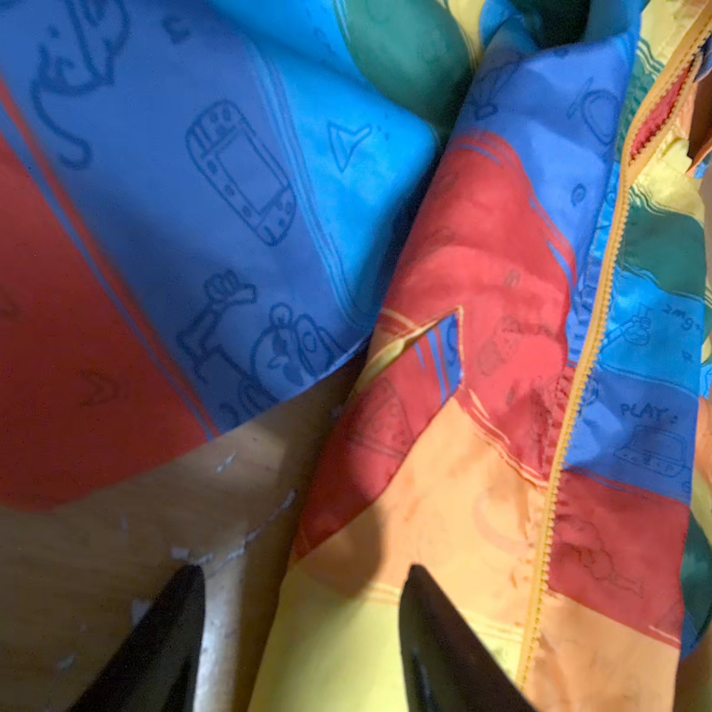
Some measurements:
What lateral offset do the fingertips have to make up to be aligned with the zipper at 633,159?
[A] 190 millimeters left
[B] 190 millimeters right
B
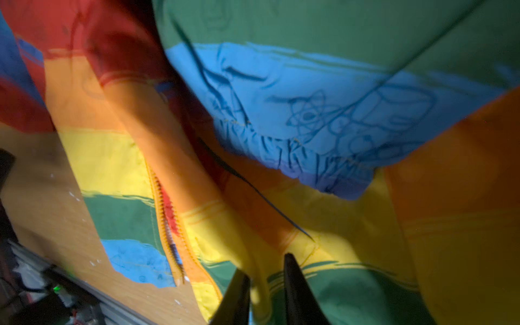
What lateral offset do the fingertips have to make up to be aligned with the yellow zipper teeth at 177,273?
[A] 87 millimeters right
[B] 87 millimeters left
B
